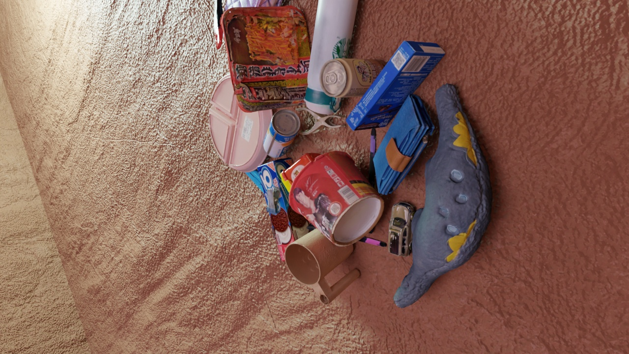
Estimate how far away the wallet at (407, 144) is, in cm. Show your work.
Edges: (425, 107), (377, 190)
Real size: about 14.7 cm
Apparent size = sqrt((425 - 377)^2 + (190 - 107)^2) = 96 px
Focal length: about 450 px
Distance = focal length * real size / apparent size = 450 * 14.7 / 96 = 68.9 cm
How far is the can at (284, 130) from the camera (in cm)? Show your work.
Edges: (290, 110), (273, 158)
Real size: about 9.8 cm
Apparent size = sqrt((290 - 273)^2 + (158 - 110)^2) = 51 px
Distance = focal length * real size / apparent size = 450 * 9.8 / 51 = 86.5 cm
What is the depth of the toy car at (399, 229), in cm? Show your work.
Edges: (403, 202), (398, 255)
Real size: about 8.9 cm
Apparent size = sqrt((403 - 398)^2 + (255 - 202)^2) = 53 px
Distance = focal length * real size / apparent size = 450 * 8.9 / 53 = 75.6 cm
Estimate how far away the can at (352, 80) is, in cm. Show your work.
Edges: (320, 73), (379, 73)
Real size: about 9.3 cm
Apparent size = 379 - 320 = 59 px
Distance = focal length * real size / apparent size = 450 * 9.3 / 59 = 70.9 cm
